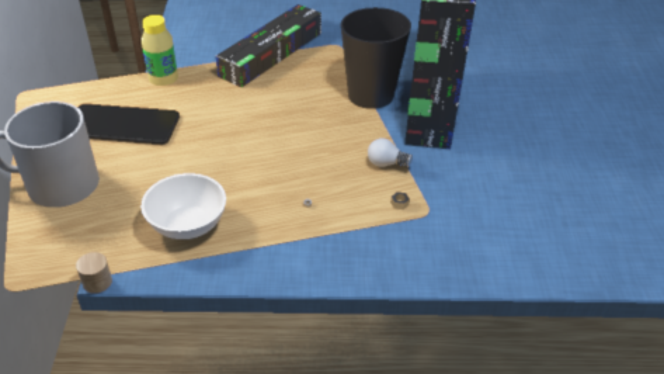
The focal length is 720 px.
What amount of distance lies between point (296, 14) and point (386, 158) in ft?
1.153

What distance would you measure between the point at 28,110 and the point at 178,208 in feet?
0.720

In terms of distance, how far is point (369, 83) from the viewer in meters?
0.978

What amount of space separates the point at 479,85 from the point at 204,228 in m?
0.481

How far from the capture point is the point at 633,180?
35.71 inches

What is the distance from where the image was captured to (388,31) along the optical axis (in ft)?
3.307

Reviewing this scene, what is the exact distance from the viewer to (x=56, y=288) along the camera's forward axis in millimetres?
1578

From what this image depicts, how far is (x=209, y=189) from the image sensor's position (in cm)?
84.7

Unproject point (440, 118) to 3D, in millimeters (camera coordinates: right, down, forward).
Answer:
(133, -84, 919)

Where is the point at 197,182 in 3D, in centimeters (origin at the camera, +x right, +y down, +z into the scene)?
(-16.1, -0.6, 85.1)

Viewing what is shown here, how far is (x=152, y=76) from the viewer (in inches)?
41.13

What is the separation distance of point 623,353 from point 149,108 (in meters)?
1.184

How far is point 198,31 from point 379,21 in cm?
32.7

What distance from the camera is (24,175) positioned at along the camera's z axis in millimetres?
829

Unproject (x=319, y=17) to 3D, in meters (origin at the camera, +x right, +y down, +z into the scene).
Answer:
(-0.021, -0.261, 1.138)

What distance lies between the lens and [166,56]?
102.5 cm

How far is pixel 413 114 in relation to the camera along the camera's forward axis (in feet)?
3.018
